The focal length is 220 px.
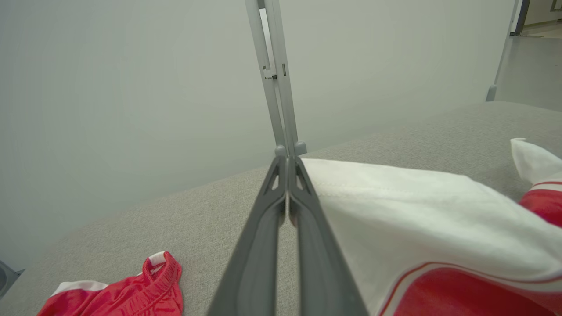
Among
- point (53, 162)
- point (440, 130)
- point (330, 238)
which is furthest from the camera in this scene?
point (53, 162)

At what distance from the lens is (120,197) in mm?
666

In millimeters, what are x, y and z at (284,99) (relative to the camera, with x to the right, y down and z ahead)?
(10, -162, 667)

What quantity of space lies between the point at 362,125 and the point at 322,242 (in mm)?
800

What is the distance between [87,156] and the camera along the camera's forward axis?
0.587m

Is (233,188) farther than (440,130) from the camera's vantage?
No

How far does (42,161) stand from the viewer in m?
0.558

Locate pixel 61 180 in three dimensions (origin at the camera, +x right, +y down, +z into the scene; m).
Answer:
(-0.640, 0.086, 0.593)

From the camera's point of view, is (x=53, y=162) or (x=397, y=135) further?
(x=53, y=162)

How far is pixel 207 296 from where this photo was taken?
21.4 cm

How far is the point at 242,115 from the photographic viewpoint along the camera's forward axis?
0.662 m

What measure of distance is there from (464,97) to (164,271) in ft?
3.862

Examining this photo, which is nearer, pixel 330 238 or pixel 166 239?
pixel 330 238

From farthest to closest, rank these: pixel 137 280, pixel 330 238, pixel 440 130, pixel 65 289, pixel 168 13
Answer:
pixel 168 13 → pixel 440 130 → pixel 137 280 → pixel 65 289 → pixel 330 238

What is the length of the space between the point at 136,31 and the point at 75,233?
17.94 inches

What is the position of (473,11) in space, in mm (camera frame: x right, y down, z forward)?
(678, -496, 720)

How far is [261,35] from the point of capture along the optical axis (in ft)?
1.902

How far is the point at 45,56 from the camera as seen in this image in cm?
46.5

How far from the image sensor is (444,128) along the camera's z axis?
0.429 metres

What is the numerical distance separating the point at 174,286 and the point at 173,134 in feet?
1.636

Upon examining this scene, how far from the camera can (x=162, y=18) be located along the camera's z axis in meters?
0.502

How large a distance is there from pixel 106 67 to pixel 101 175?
31.8 centimetres

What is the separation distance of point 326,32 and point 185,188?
2.170 feet
